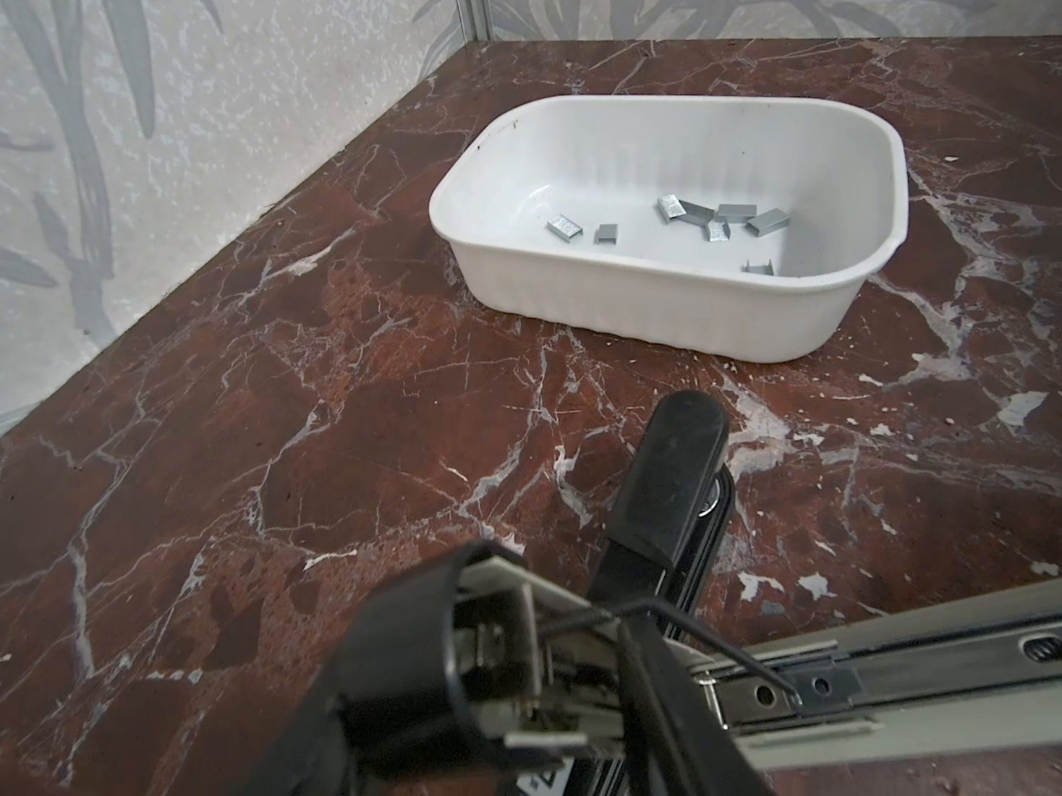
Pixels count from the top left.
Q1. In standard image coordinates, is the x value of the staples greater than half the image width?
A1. Yes.

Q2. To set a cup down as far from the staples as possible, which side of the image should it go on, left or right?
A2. Left.

